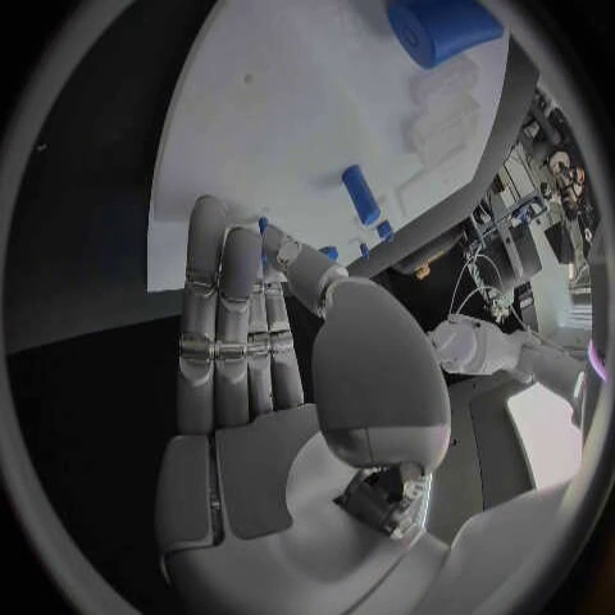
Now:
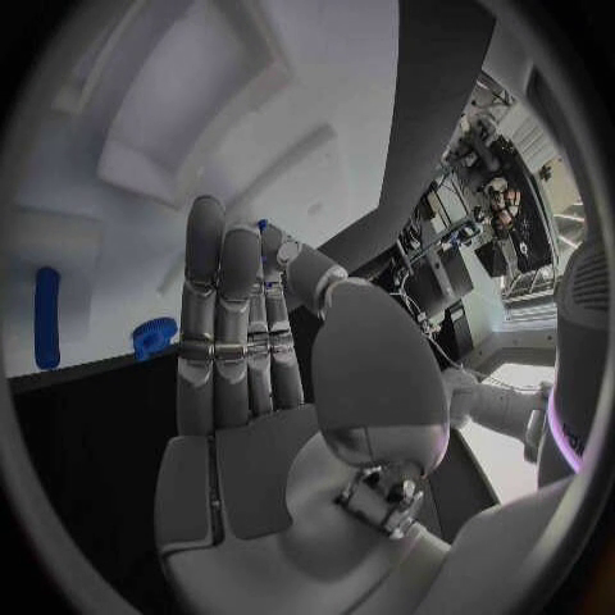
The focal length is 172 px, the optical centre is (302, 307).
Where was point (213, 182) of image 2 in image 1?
[423, 160]
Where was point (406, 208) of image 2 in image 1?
[486, 183]
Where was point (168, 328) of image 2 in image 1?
[335, 256]
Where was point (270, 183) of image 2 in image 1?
[438, 165]
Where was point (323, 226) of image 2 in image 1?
[442, 193]
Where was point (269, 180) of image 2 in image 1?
[438, 163]
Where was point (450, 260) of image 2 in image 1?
[520, 237]
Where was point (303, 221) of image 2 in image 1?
[436, 188]
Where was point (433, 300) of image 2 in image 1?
[505, 276]
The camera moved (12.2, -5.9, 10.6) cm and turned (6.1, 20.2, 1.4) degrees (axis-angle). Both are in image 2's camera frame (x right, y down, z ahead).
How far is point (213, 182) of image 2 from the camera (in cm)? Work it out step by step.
Match in image 1: (423, 160)
Lens distortion: too large to triangulate
Depth by eye ≈ 7.8 cm
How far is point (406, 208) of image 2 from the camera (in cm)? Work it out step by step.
Match in image 1: (486, 183)
Lens distortion: too large to triangulate
Depth by eye ≈ 29.2 cm
